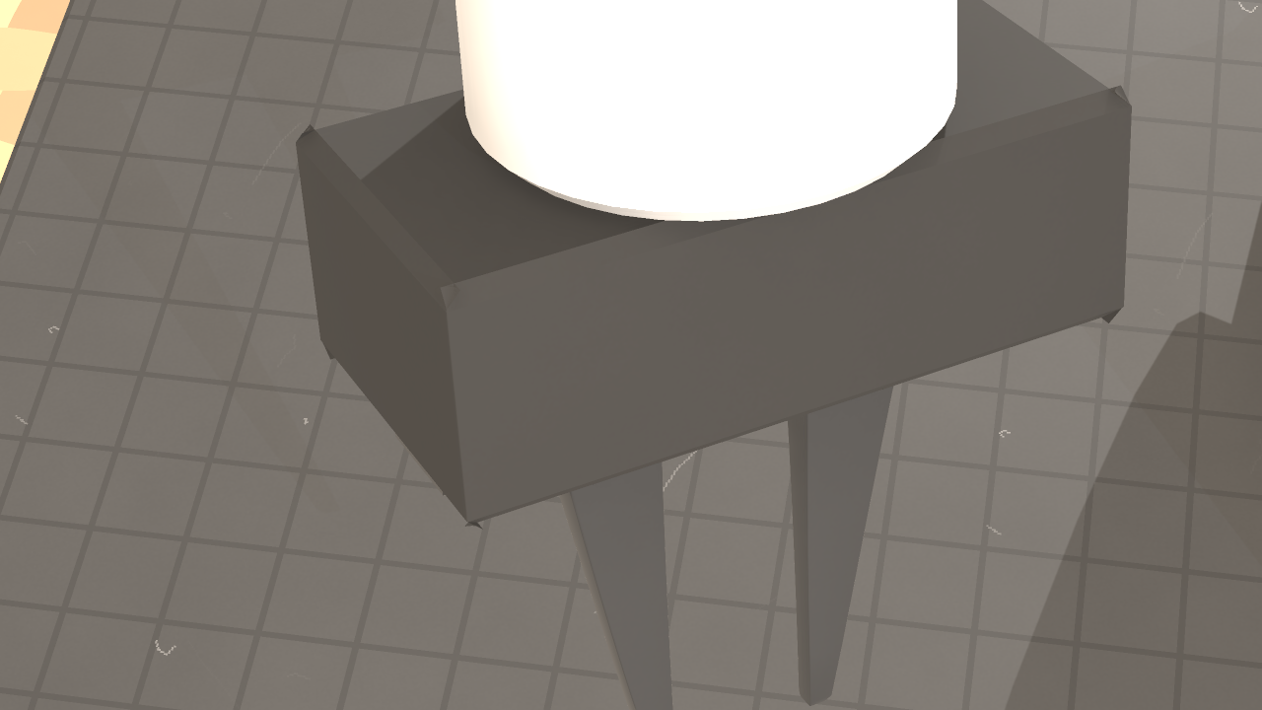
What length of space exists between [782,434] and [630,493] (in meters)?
0.180

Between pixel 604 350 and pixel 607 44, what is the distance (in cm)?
4.2

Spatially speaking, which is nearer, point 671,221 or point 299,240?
point 671,221

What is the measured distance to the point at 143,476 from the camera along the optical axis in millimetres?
621

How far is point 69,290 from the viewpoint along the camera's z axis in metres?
0.651

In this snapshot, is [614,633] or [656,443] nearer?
[656,443]

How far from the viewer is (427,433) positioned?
1.336 ft

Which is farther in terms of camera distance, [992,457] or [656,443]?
[992,457]

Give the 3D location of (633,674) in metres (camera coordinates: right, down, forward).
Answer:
(0.000, 0.048, 0.462)

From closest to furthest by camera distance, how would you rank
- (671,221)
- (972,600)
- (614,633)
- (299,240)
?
(671,221) → (614,633) → (972,600) → (299,240)

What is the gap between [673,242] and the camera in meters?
0.396

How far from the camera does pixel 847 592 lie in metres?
0.475

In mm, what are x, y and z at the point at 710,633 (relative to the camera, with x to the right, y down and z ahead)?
(15, 54, 592)

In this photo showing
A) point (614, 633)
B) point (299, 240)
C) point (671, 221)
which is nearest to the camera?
point (671, 221)

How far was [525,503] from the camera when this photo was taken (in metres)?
0.405

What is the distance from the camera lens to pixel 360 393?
631 mm

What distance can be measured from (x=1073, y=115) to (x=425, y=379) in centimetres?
9.6

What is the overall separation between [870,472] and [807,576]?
19 mm

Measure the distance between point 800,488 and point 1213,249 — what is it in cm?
21.3

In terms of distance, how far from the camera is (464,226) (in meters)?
0.398

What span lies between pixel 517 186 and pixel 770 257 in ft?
0.115

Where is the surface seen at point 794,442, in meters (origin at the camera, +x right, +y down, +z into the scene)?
(0.024, 0.013, 0.459)

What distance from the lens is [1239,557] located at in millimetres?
599
